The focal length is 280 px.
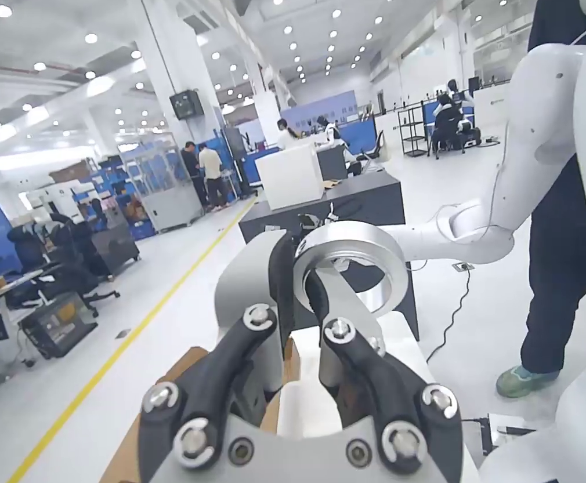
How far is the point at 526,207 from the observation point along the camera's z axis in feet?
1.475

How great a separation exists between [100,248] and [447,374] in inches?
178.10

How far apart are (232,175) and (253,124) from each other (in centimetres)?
170.4

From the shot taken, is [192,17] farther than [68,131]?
No

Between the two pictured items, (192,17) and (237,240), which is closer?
(237,240)

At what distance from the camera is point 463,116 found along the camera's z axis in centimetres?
552.8

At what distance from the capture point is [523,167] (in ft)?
1.319

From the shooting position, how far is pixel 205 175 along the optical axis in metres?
6.061

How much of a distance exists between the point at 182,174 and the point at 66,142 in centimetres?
300.7

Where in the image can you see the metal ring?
(354, 238)

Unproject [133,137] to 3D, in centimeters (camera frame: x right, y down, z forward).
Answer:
(-371.5, -241.2, 655.7)

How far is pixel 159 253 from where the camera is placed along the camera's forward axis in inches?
189.73

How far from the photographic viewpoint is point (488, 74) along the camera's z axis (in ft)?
19.853

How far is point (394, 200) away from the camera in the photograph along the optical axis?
3.914 ft

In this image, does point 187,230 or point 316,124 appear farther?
point 316,124

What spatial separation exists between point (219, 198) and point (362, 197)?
5.753 m

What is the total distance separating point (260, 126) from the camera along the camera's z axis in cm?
749.9

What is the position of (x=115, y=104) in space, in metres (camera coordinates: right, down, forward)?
(-4.131, -3.194, 6.528)
